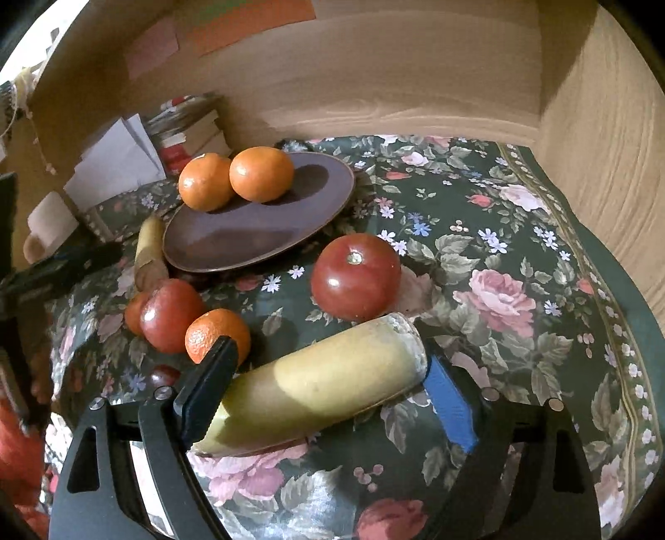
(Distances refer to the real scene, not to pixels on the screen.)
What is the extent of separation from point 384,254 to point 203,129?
14.65 inches

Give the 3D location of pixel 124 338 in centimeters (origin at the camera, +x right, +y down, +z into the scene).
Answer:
(-16.3, 5.1, 15.6)

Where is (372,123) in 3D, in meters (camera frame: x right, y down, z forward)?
(0.069, -0.221, 0.324)

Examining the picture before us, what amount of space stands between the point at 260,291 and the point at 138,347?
109 millimetres

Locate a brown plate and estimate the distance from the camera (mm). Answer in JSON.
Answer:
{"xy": [266, 228], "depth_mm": 217}

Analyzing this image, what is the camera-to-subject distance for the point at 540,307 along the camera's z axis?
0.391 feet

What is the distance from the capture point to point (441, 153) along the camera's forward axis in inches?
11.01

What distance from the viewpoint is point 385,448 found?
0.090 metres

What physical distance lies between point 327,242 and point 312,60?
285 millimetres

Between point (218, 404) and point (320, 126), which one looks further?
point (320, 126)

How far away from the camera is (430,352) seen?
9.6cm

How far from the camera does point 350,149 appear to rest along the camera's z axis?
0.325 meters

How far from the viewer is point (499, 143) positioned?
0.888ft

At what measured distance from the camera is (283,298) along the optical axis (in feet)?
0.536

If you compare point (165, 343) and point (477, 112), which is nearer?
point (165, 343)

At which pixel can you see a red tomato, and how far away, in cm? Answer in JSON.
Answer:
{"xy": [355, 276], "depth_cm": 11.9}

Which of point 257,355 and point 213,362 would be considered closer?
point 213,362

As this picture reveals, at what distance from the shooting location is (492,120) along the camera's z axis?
258 millimetres

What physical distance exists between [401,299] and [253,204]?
0.176m

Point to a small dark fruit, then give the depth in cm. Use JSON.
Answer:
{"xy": [162, 376], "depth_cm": 12.1}

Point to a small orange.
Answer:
(216, 332)
